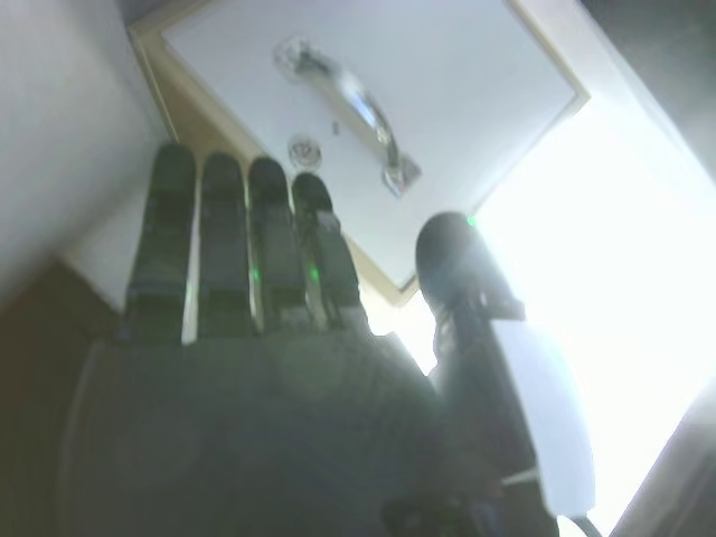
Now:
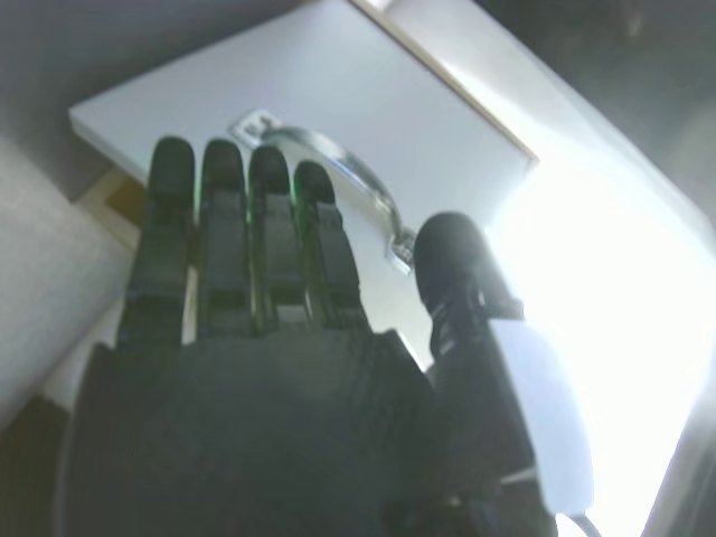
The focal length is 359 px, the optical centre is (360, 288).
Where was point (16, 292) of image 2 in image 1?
[64, 121]
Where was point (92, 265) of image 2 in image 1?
[136, 127]
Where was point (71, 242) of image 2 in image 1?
[122, 86]
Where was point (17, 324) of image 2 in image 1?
[58, 162]
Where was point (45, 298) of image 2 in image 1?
[88, 143]
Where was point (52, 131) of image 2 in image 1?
out of view
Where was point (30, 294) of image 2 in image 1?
[76, 131]
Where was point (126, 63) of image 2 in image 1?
out of view
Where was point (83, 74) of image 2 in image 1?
out of view
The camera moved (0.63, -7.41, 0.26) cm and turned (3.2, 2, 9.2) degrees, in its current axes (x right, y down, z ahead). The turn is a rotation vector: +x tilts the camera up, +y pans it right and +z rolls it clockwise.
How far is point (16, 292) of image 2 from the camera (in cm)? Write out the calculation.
Match in image 1: (64, 121)
Lens distortion: too large to triangulate
Estimated depth ≈ 24.1 cm
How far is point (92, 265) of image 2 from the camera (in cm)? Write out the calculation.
Match in image 1: (136, 127)
Lens distortion: too large to triangulate
Estimated depth ≈ 31.4 cm
